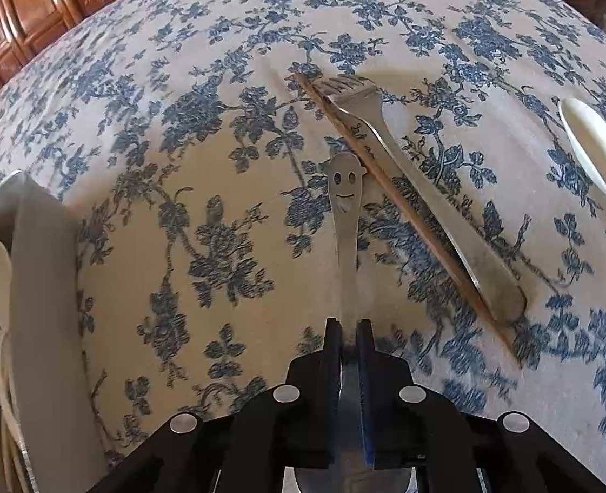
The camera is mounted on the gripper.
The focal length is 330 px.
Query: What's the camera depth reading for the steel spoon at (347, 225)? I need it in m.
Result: 0.151 m
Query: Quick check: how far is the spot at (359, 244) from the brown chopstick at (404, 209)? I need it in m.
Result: 0.027 m
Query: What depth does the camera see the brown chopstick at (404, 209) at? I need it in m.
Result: 0.147 m
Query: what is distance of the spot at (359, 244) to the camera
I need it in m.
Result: 0.147 m
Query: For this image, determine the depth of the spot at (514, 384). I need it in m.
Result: 0.109 m
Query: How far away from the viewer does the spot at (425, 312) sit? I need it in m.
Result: 0.129 m
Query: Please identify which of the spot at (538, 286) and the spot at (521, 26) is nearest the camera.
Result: the spot at (538, 286)
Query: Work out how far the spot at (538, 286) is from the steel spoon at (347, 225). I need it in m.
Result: 0.094 m
